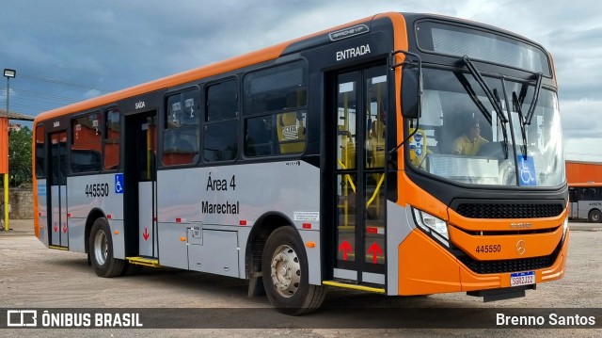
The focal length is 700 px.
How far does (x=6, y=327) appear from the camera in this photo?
26.3 feet

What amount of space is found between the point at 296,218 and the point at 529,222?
263 cm

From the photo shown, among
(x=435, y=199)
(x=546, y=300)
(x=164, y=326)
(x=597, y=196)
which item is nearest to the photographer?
(x=435, y=199)

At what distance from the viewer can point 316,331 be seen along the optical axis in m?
7.55

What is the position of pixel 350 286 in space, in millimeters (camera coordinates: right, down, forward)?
(524, 1249, 7398)

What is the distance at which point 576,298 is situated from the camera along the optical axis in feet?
32.3

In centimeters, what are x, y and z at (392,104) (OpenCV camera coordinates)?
(93, -65, 704)

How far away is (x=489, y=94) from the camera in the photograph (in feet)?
24.2

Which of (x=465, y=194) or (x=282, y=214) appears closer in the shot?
(x=465, y=194)

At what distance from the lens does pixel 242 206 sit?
30.5 ft

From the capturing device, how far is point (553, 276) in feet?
25.0

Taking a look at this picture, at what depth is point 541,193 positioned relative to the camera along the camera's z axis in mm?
7469

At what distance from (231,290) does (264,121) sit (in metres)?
3.42

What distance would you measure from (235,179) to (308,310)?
7.12 ft

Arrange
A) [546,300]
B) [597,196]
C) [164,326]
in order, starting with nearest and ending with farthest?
1. [164,326]
2. [546,300]
3. [597,196]

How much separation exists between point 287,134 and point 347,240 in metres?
1.67

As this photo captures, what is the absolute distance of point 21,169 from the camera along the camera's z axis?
173ft

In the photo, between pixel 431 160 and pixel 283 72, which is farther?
pixel 283 72

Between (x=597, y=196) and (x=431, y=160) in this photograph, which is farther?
(x=597, y=196)

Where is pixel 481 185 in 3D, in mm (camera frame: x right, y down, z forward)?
(1815, 161, 7020)

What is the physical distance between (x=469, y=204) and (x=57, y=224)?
33.5 ft

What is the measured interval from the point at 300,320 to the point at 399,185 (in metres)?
2.27

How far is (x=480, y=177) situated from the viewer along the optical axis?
23.2 feet
